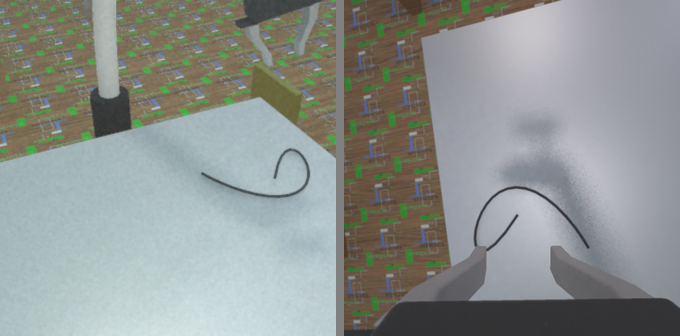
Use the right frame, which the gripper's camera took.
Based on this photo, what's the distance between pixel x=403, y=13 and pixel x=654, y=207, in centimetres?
183.5
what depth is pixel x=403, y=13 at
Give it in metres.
1.460
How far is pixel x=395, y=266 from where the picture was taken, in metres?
1.483
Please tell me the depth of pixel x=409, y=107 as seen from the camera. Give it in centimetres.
145.6
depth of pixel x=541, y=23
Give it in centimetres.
38.4
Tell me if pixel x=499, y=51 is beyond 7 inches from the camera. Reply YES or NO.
YES
